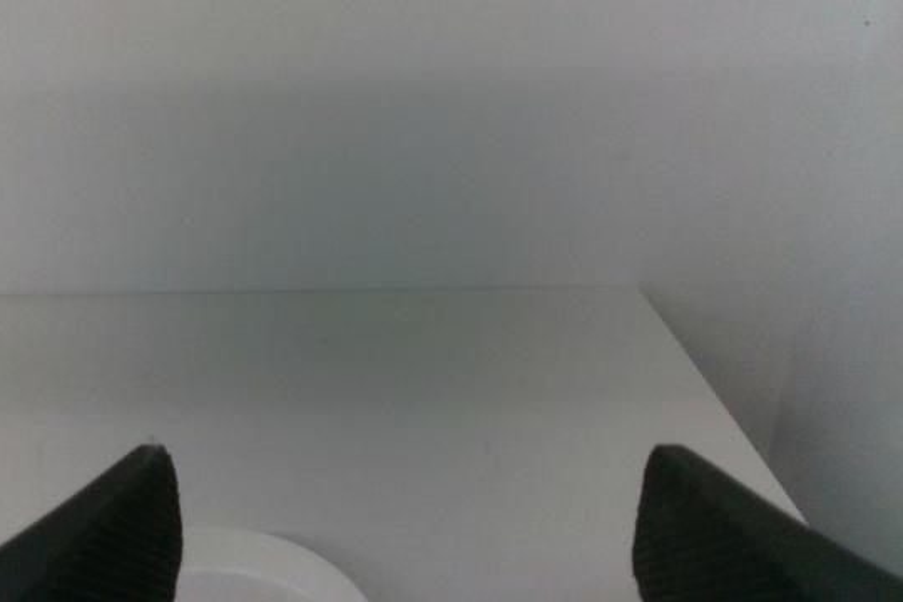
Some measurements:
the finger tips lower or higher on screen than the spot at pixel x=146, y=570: higher
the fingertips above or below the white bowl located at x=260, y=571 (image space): above
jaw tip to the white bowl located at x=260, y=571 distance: 27 centimetres
